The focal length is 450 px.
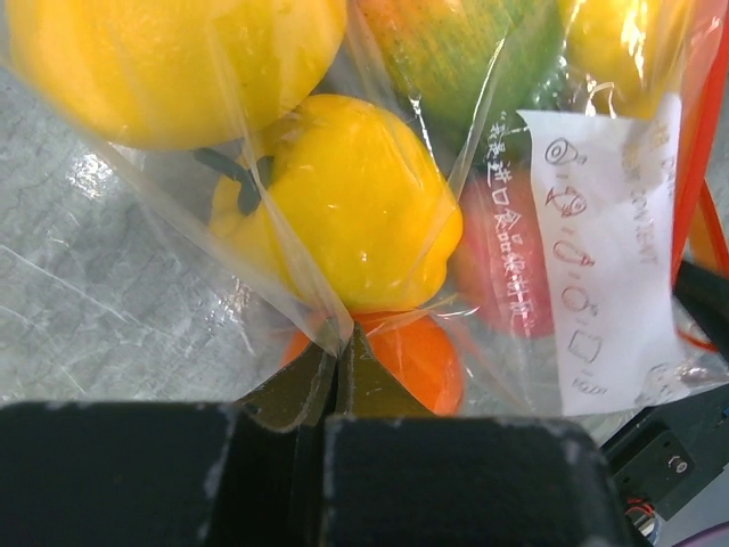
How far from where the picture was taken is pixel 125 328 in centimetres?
19.5

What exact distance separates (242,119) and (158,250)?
83 millimetres

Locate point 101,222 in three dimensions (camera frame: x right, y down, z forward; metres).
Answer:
(-0.104, -0.021, 0.177)

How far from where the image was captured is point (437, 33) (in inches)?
6.19

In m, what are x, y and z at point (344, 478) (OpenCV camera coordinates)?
(-0.001, 0.014, 0.030)

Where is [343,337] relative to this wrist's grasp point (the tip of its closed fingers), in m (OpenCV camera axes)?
(0.000, -0.001, -0.025)

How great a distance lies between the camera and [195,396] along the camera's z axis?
21.6 cm

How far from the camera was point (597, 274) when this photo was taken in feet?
0.51

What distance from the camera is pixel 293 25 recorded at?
12.4cm

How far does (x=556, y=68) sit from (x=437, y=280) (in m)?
0.09

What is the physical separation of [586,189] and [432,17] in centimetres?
8.0

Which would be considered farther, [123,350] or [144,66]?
[123,350]

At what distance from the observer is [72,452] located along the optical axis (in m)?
0.03

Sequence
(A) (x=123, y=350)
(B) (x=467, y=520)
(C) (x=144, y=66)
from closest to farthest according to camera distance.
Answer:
(B) (x=467, y=520), (C) (x=144, y=66), (A) (x=123, y=350)

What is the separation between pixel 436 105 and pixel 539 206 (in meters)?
0.05

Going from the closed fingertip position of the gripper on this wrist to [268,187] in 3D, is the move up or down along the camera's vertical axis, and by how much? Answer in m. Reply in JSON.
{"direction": "up", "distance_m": 0.044}

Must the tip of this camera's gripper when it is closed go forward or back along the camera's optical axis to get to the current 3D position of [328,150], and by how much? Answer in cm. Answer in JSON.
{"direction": "back", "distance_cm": 1.9}

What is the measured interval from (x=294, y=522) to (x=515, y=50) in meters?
0.16

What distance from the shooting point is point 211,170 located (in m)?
0.17

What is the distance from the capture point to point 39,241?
0.17 metres

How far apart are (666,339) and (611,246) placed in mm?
42

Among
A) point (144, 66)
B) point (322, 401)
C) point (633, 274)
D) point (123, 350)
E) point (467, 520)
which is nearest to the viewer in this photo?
point (467, 520)

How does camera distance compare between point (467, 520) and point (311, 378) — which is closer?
point (467, 520)

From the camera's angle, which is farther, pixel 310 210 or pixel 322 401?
pixel 310 210

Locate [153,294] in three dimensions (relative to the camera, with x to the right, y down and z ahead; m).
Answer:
(-0.091, 0.008, 0.193)

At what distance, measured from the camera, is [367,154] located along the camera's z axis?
13.1 cm

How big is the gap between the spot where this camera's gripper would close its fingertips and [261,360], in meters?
0.09
